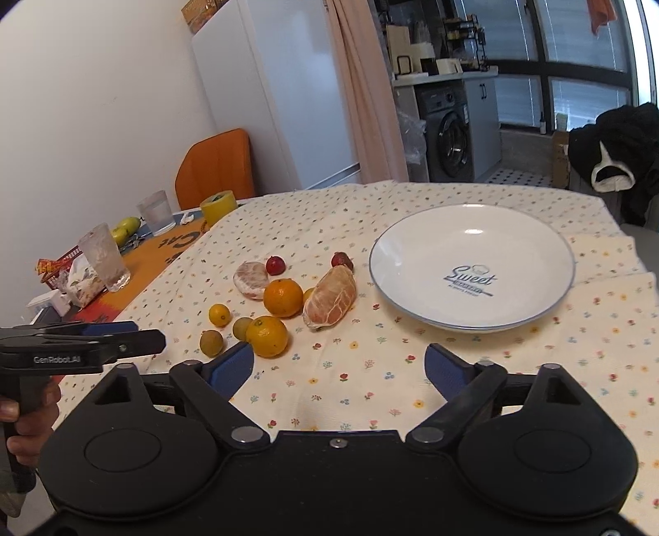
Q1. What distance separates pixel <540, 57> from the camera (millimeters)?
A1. approx. 1639 mm

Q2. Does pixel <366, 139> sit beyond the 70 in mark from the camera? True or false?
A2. false

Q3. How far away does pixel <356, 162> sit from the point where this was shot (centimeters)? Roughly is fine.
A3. approx. 130 cm

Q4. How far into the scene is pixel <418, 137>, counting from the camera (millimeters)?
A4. approx. 1448 mm

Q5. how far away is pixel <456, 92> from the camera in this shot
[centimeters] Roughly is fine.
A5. approx. 165 cm

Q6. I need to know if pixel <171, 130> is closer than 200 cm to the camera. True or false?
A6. true

